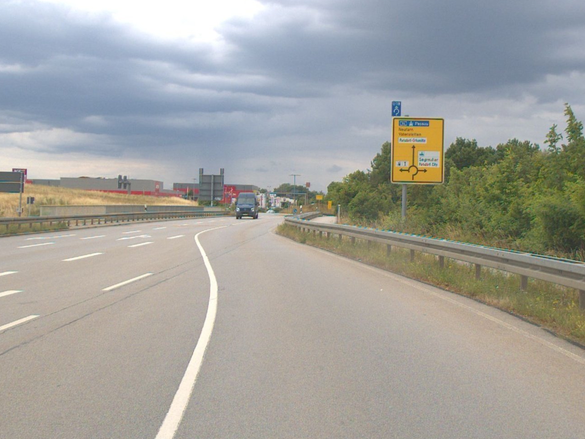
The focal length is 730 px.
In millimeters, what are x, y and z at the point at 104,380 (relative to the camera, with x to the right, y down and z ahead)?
(-1627, 1323, 6406)

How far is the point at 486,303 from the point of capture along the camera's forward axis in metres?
11.3

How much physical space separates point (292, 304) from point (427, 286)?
3373 millimetres

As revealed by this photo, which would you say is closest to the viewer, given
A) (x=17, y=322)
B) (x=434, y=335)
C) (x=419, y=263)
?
(x=434, y=335)

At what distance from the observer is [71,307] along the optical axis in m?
10.7

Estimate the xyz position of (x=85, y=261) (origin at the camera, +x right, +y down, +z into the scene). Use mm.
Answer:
(-5388, 1037, 19148)

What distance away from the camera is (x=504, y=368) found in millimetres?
6862

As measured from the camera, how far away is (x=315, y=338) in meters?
8.39

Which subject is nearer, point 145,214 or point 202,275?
point 202,275

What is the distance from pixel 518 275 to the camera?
1292 centimetres

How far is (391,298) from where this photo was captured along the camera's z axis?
11812 mm

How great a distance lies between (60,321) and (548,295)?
23.1 feet

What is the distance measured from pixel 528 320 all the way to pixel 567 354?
2190 mm

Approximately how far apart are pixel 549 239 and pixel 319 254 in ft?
20.4

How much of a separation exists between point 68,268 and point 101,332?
344 inches

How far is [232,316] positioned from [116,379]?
367 cm

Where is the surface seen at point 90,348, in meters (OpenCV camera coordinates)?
(-2.12, 1.29, 7.77)

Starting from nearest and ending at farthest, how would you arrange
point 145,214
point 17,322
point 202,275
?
point 17,322 < point 202,275 < point 145,214

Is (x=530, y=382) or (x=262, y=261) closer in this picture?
(x=530, y=382)

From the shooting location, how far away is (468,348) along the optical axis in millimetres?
7784

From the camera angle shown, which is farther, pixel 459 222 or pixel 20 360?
pixel 459 222

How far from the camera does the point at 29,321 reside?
947 cm

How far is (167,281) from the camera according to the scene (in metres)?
14.2
